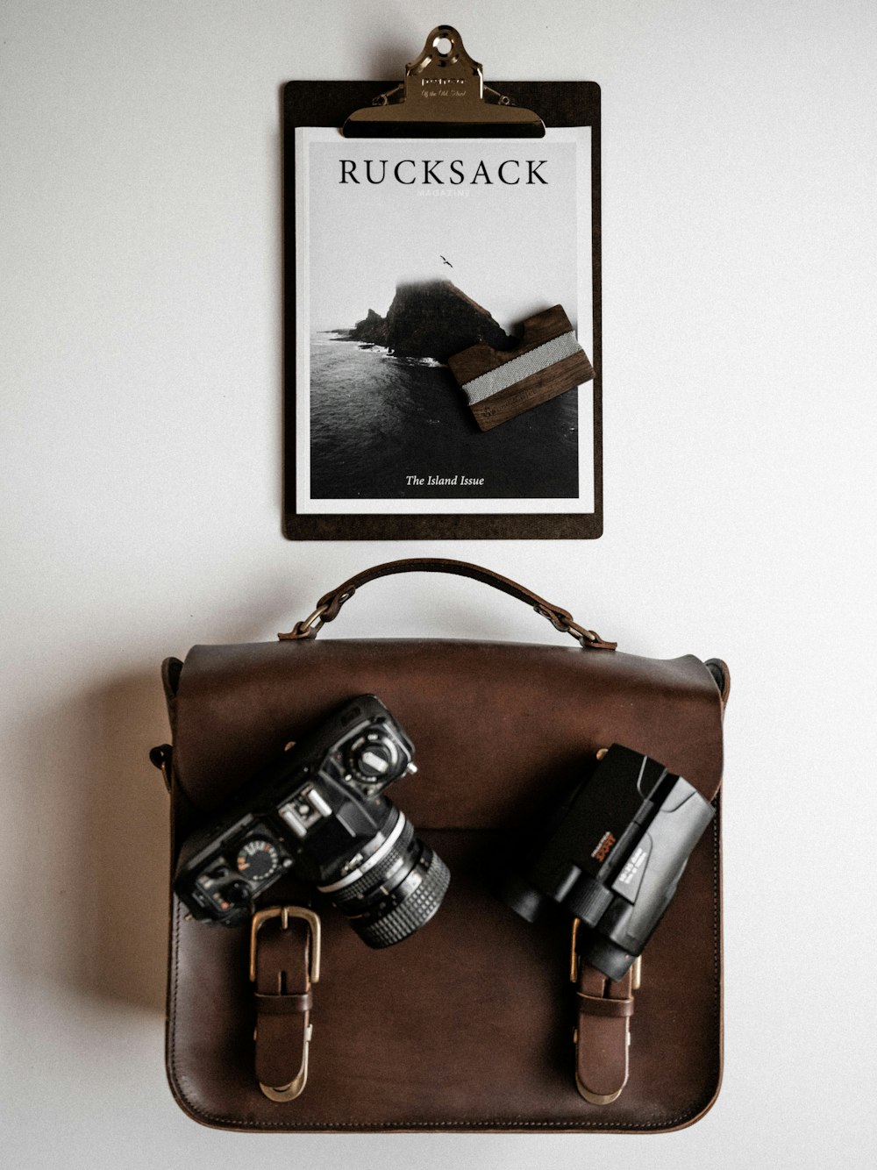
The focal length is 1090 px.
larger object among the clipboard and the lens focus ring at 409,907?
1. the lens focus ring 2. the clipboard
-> 2.
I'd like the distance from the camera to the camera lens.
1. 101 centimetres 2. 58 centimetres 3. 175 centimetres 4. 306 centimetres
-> 2.
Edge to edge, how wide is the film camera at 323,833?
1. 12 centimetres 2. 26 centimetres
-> 1.
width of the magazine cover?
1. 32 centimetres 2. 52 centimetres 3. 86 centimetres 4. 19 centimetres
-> 4.
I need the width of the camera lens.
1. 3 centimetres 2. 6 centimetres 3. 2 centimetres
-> 2.
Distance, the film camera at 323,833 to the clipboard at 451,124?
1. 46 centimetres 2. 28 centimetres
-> 1.
